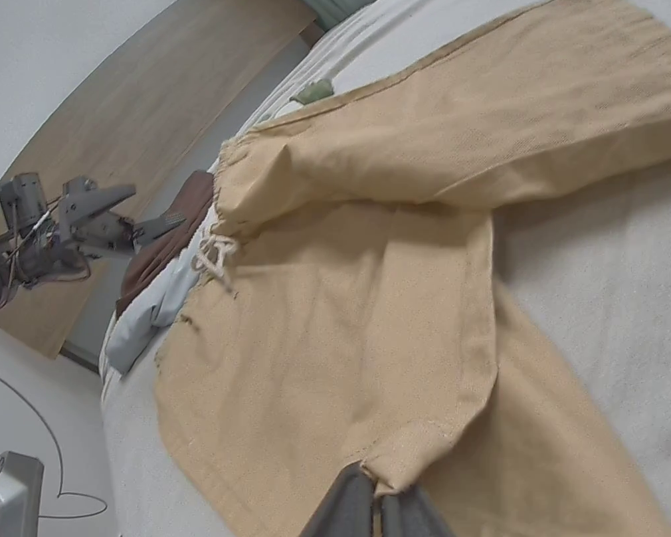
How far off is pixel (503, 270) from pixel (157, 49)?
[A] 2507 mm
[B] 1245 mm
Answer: [B] 1245 mm
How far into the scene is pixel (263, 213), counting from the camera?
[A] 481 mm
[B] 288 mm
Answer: [B] 288 mm
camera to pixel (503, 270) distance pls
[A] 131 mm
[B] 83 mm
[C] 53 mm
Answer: [A] 131 mm
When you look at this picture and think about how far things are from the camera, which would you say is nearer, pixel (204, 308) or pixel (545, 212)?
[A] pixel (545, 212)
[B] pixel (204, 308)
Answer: [A] pixel (545, 212)
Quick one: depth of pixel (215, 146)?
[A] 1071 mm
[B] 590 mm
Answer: [A] 1071 mm
